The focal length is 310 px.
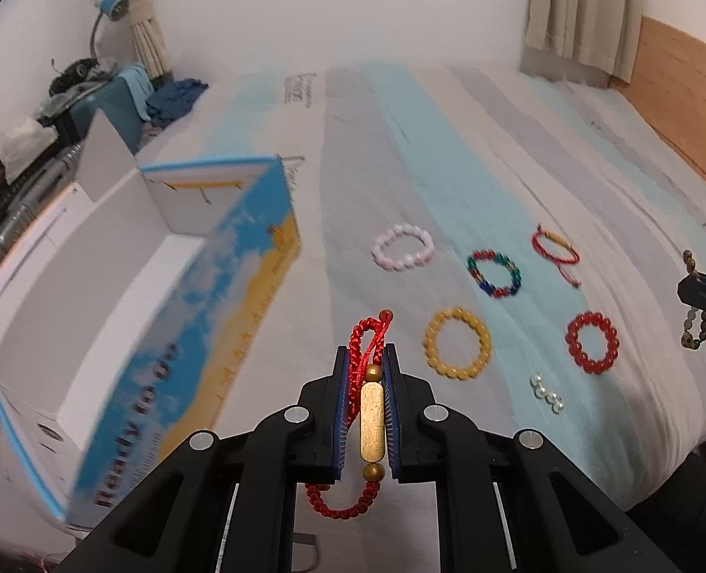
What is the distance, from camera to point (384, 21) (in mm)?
810

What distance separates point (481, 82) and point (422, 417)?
1.146 m

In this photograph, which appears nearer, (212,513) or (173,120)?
(212,513)

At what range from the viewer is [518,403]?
9.01 inches

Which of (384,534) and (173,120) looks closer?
(384,534)

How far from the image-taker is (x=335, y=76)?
2.801 feet

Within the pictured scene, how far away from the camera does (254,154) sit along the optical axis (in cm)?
56.8

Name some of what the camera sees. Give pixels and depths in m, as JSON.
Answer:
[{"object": "bed", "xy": [468, 156], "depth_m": 0.519}]

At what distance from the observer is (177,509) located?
42mm

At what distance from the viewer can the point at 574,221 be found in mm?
378

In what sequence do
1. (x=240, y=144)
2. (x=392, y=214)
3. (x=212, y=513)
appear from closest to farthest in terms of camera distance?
(x=212, y=513)
(x=392, y=214)
(x=240, y=144)

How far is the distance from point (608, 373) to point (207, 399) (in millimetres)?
382

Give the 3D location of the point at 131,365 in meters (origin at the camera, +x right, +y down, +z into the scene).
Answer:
(-0.127, 0.045, 0.138)

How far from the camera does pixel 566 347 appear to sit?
25.6 centimetres

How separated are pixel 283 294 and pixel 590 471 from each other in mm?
353

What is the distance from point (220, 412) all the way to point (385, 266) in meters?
0.222

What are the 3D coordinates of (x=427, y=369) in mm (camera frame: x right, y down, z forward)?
(64, 73, 256)

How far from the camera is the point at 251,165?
0.281m
